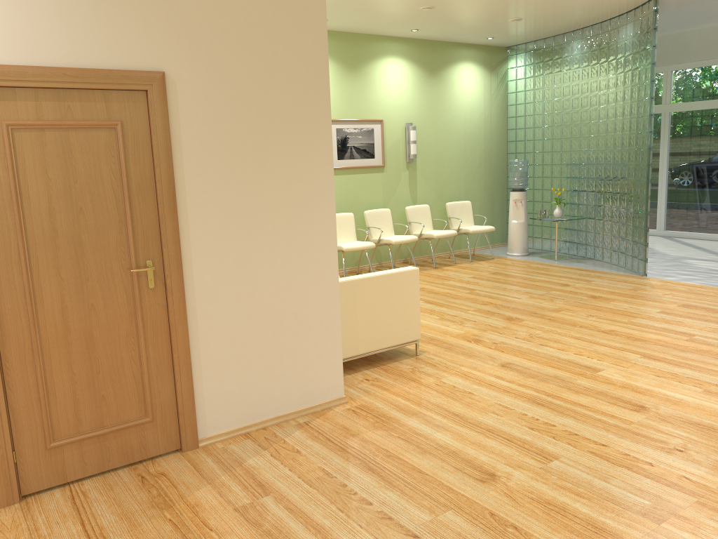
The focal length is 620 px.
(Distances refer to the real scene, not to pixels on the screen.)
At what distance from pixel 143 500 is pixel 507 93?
922 cm

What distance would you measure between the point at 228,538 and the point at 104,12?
2575mm

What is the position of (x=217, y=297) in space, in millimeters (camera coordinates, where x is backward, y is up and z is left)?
(-3611, -161, 821)

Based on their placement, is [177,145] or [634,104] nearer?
[177,145]

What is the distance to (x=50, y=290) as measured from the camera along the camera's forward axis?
311cm

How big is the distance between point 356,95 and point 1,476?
6.96 m

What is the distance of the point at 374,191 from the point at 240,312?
18.9 ft

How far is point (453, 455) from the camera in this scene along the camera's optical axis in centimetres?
343

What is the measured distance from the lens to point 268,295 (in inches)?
149

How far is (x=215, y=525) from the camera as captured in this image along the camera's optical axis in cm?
286

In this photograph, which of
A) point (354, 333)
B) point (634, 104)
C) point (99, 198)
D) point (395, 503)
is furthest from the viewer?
point (634, 104)

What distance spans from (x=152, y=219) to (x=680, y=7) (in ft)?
27.4

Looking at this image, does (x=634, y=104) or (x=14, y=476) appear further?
(x=634, y=104)

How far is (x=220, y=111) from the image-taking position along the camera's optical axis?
348cm

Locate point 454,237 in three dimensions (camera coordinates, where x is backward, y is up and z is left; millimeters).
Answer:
(-9726, 499, -1486)

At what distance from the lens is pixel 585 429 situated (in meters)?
3.68

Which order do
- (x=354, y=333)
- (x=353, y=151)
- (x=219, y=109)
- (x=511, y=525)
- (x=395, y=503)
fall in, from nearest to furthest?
(x=511, y=525), (x=395, y=503), (x=219, y=109), (x=354, y=333), (x=353, y=151)

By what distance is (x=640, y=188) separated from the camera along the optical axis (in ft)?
26.0

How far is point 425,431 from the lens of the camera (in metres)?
3.74

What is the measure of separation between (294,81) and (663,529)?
118 inches

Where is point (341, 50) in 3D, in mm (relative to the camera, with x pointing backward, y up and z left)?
(-8591, 3018, 247)

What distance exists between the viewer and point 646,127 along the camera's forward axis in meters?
7.66

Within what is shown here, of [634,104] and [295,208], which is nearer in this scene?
[295,208]
